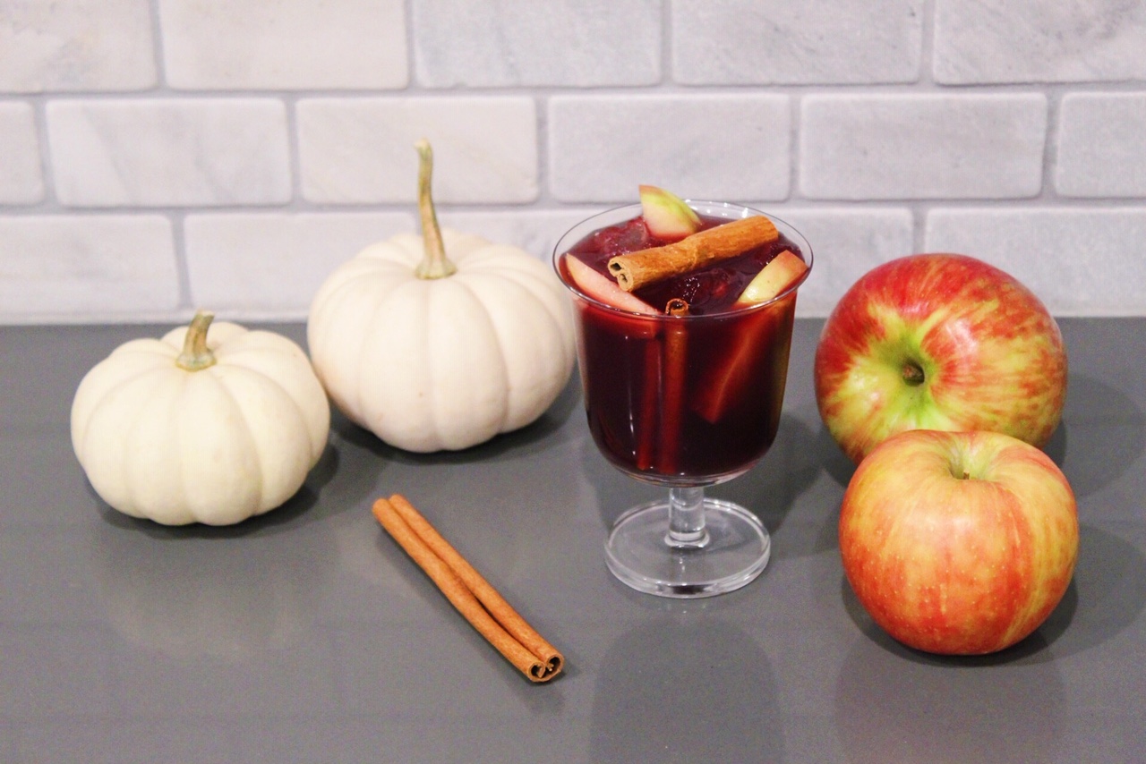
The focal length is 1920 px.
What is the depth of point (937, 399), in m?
0.595
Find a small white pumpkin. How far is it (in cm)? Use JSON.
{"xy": [440, 335], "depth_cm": 63.6}
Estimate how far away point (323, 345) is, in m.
0.656
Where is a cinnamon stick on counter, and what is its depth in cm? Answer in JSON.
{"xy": [469, 590], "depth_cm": 57.7}
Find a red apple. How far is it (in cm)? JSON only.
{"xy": [938, 355], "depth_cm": 59.3}
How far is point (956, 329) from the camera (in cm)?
59.1
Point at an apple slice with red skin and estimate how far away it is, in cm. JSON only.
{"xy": [748, 337], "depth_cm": 55.0}
